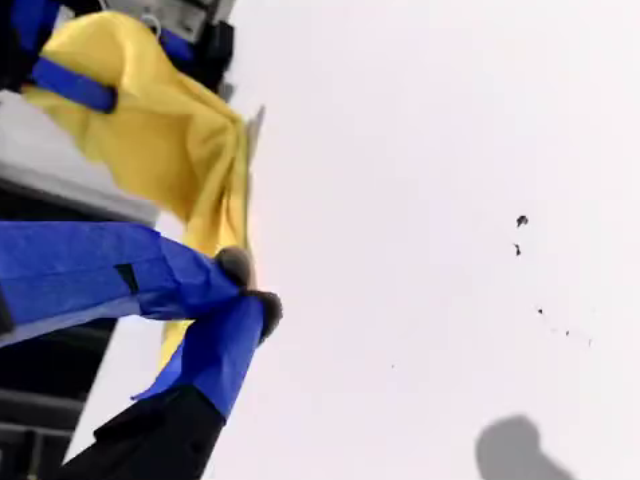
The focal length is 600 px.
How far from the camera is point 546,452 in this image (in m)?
0.148

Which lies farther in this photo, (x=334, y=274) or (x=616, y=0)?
(x=334, y=274)

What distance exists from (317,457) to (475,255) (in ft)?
0.332

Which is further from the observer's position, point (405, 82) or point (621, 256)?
point (405, 82)

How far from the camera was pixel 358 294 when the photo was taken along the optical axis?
0.784 ft

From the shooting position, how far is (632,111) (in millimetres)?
151

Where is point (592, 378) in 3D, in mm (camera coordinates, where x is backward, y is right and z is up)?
(-143, 63, -32)

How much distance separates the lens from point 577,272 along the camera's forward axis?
0.153 meters

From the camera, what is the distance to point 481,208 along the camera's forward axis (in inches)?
7.48

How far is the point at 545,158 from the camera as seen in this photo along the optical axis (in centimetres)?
17.2

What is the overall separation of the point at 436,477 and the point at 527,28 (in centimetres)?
13.8

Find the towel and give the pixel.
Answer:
[161, 121]

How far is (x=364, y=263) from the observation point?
0.241 metres

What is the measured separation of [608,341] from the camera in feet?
0.464

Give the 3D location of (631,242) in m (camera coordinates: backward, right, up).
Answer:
(-0.143, 0.072, 0.000)

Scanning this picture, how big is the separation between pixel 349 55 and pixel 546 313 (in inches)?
7.50

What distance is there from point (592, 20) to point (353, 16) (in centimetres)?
16.7

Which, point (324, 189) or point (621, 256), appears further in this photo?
point (324, 189)
